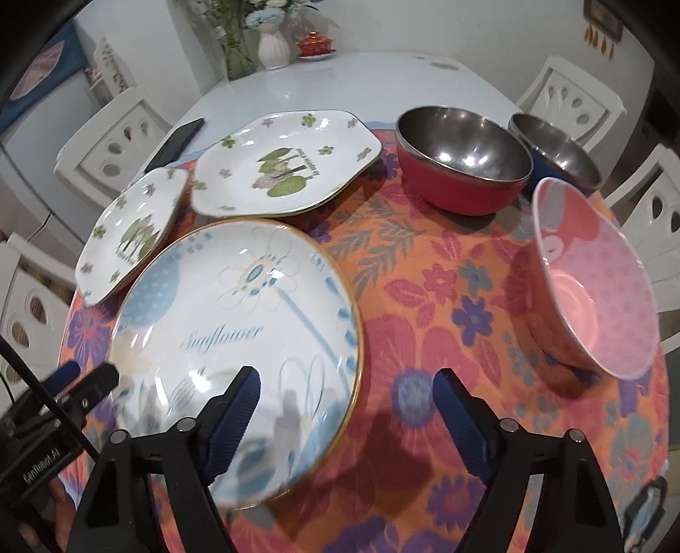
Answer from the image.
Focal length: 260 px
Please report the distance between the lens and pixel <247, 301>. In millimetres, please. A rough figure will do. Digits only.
183

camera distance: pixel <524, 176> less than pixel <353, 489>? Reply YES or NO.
NO

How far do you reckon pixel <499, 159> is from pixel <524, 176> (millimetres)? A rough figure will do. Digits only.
41

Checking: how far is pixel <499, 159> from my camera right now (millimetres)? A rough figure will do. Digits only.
183

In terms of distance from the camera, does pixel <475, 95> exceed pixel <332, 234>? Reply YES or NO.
YES

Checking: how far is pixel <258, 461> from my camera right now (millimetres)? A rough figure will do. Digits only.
134

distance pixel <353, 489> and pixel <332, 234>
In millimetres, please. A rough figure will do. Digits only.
186

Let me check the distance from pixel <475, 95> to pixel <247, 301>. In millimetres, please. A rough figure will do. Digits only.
572

